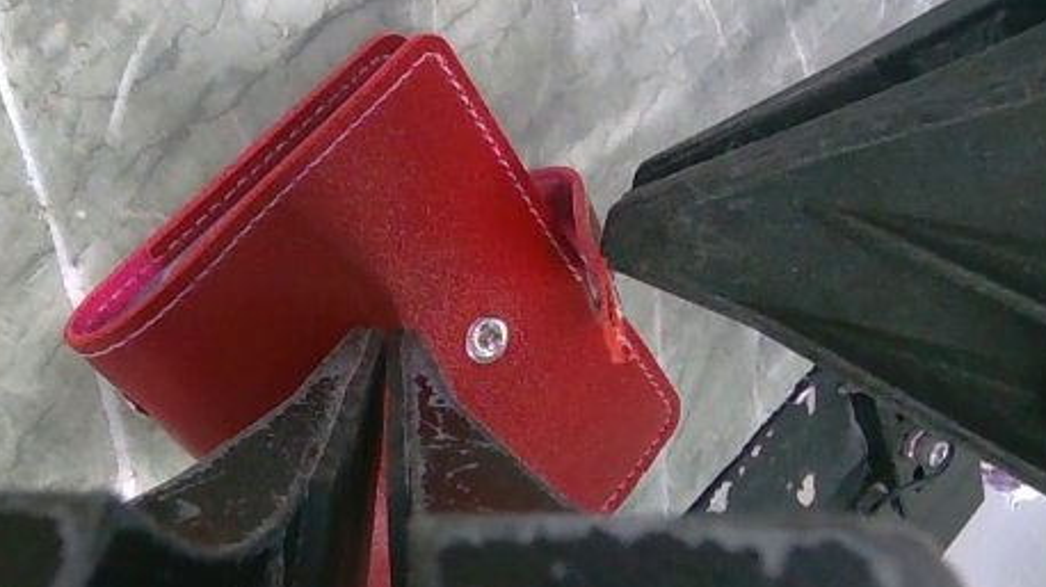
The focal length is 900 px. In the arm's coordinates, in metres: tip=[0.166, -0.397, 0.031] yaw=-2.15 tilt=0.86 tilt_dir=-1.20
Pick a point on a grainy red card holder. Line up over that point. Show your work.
Grainy red card holder: pixel (387, 208)
Spot straight below the gripper: (354, 320)
Error right in the picture ≈ -0.004 m
Error up in the picture ≈ 0.024 m
Picture right, in the arm's axes = (cos(yaw), sin(yaw)) = (cos(-2.15), sin(-2.15)) = (-0.547, -0.837)
Picture up, in the arm's axes = (-sin(yaw), cos(yaw)) = (0.837, -0.547)
Move = error right × picture right + error up × picture up = -0.004 × (-0.547, -0.837) + 0.024 × (0.837, -0.547) = (0.022, -0.010) m
New position = tip + move = (0.166, -0.397) + (0.022, -0.010) = (0.188, -0.407) m
Distance to move = √(0.022² + (-0.010)²) = 0.024 m
Already lined up (within 0.02 m)? 0.024 ≥ 0.02, so no
